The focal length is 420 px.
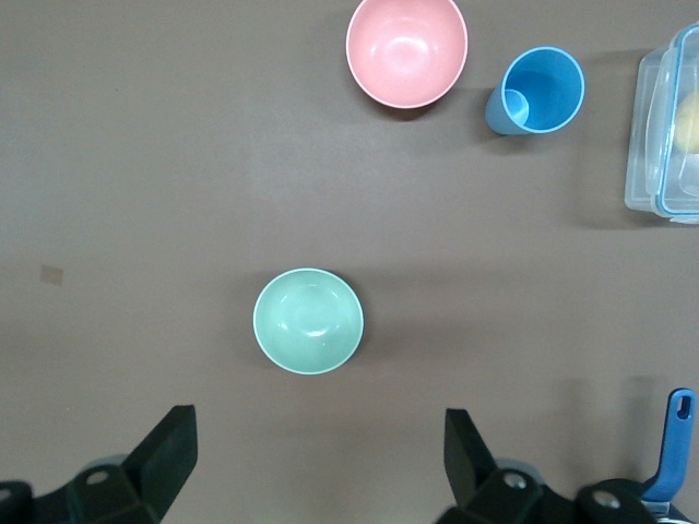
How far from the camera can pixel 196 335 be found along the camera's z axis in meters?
0.57

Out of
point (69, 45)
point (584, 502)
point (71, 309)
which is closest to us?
point (584, 502)

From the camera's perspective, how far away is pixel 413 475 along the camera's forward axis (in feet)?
1.96

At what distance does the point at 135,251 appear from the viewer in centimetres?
55.8

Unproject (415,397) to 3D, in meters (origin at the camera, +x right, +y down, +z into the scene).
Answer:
(0.087, 0.185, 0.581)

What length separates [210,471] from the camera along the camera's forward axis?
603 millimetres

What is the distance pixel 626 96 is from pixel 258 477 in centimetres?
70.5

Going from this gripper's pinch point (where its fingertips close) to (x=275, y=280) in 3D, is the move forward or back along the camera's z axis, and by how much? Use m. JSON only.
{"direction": "forward", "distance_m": 0.358}

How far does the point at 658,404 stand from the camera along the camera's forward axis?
0.57 metres

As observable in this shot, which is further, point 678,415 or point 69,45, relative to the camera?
point 69,45

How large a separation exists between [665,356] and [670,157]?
265 millimetres

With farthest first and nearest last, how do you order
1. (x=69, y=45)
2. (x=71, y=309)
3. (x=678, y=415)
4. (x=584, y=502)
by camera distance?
(x=71, y=309) > (x=69, y=45) > (x=678, y=415) > (x=584, y=502)

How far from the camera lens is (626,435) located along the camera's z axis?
58.1 cm

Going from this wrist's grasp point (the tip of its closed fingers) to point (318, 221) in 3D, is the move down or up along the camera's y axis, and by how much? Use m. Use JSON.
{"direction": "up", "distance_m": 0.115}

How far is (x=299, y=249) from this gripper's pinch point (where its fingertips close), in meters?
0.40

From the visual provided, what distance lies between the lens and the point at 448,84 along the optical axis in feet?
1.55

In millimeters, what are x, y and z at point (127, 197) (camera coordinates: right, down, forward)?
(-293, -87, 547)

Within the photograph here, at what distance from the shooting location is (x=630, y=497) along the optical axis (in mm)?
96

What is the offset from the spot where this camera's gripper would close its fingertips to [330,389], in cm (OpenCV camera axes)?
(-1.9, 11.4, 41.9)

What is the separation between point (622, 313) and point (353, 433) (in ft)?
1.30

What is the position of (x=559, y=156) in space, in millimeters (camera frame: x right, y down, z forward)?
(262, -135, 530)

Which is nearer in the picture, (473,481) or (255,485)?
(473,481)

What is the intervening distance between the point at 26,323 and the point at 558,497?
68.5 centimetres

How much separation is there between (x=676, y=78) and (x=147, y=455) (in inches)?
22.87

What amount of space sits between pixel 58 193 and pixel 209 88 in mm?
243

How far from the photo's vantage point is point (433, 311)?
22.16 inches

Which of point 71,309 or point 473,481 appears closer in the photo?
point 473,481
